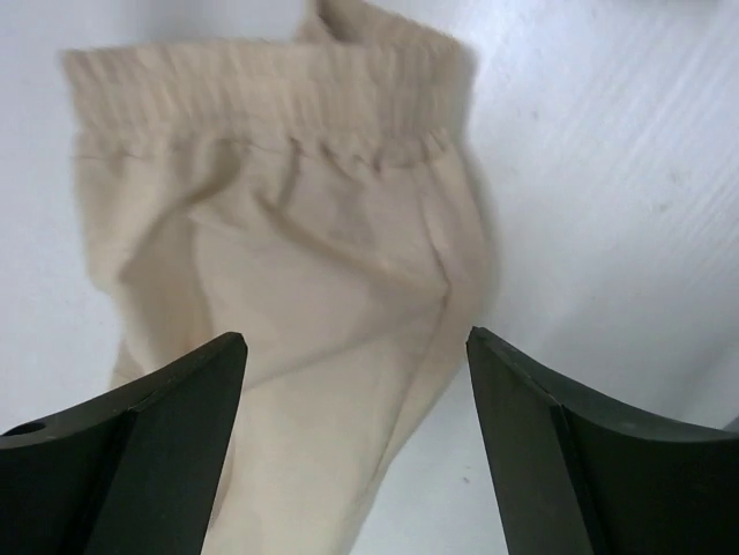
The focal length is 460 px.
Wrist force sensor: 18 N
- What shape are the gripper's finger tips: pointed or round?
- Pointed
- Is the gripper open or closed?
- Open
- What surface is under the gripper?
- It is a smooth, pale white or light grey surface.
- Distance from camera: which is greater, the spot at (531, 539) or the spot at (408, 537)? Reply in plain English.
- The spot at (408, 537) is further.
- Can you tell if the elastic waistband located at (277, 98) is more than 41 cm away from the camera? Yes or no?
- No.
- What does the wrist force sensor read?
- 18 N
